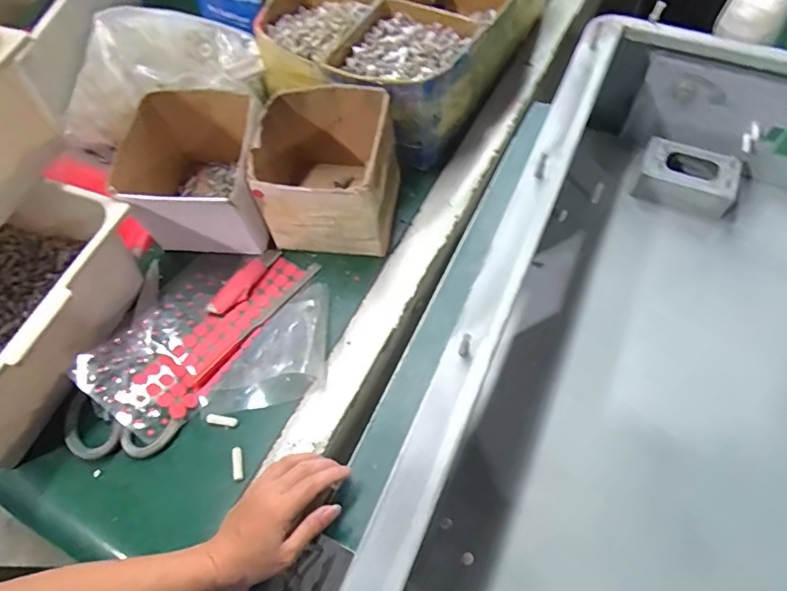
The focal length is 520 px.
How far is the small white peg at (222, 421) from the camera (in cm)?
51.1
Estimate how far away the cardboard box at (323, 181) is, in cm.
58.2
